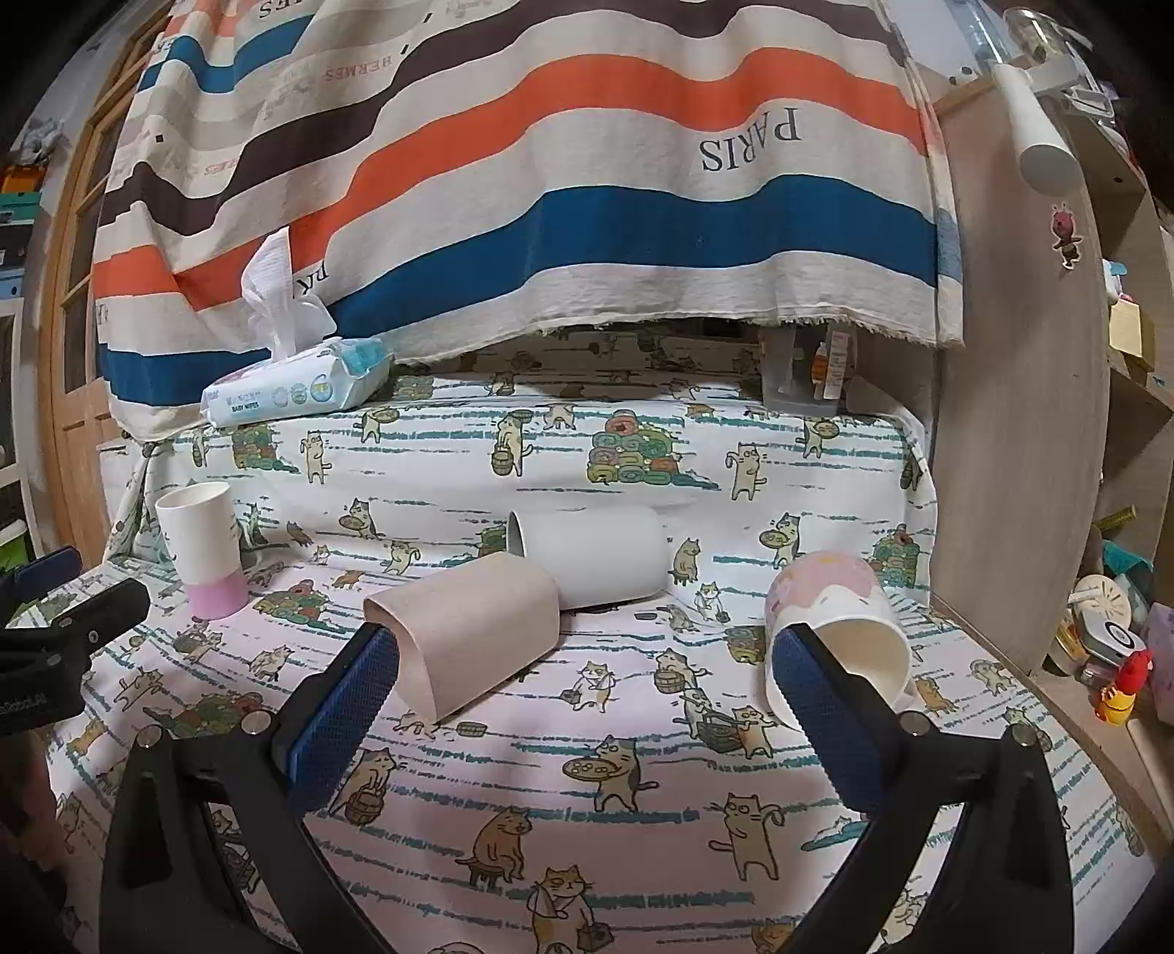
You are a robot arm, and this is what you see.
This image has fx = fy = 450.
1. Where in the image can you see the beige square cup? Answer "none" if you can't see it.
(470,635)
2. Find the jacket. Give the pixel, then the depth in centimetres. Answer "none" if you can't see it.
none
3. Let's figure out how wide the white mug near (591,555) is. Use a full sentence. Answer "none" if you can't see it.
The white mug near (591,555) measures 7.4 cm across.
